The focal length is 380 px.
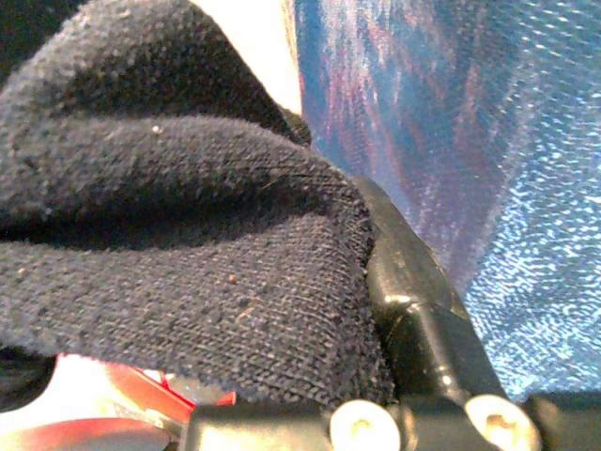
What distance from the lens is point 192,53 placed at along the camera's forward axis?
0.060m

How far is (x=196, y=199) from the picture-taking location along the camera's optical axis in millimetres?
57

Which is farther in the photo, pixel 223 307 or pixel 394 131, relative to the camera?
pixel 394 131

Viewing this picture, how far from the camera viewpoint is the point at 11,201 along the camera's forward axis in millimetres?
55

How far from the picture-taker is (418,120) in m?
0.188

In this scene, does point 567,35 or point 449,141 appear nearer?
point 567,35

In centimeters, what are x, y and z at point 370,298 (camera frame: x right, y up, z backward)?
(1.1, -1.2, -6.1)

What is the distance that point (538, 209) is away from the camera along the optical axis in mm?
137

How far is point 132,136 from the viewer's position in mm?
55

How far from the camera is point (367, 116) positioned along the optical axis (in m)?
0.243

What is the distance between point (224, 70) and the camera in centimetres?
6.5

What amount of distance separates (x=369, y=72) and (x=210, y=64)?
179 millimetres

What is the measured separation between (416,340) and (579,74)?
0.099 meters

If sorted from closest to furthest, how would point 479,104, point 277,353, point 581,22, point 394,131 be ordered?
1. point 277,353
2. point 581,22
3. point 479,104
4. point 394,131

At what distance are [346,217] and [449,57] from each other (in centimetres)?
12.1

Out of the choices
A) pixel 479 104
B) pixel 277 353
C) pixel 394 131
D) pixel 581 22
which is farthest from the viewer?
pixel 394 131

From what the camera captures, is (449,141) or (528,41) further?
(449,141)

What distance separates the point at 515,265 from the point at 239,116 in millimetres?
140

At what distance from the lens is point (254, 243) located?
0.191 feet

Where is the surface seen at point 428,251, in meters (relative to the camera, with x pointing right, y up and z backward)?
(0.023, -0.005, -0.067)

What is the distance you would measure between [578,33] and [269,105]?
90 millimetres

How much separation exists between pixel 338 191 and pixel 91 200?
0.037 m

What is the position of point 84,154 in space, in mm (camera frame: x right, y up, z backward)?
(-31, 9, -53)
